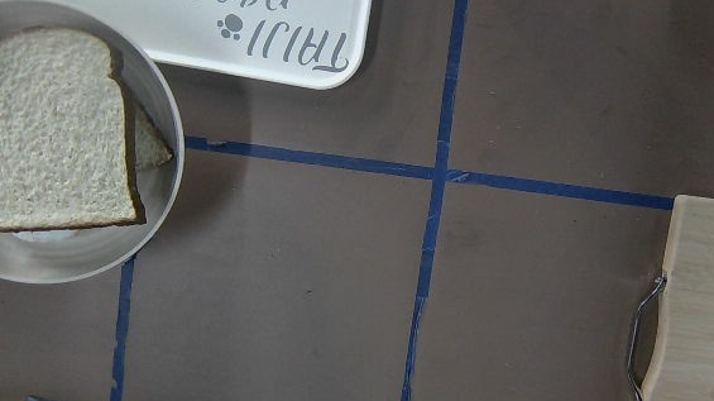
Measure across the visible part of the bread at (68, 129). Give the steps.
Real size ≈ 13.3 cm
Opposite edges: (64, 28), (72, 228)
Size in the image = √((72 − 64)² + (228 − 28)²) = 200 px
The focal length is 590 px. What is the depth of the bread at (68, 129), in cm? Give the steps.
Distance from the camera = focal length × real size ÷ size in the image = 590 × 13.3 ÷ 200 = 39.2 cm
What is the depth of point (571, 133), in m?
0.464
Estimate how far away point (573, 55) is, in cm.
45.8
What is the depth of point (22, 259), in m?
0.459
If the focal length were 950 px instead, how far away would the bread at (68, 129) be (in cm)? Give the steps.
Distance from the camera = focal length × real size ÷ size in the image = 950 × 13.3 ÷ 200 = 63.2 cm
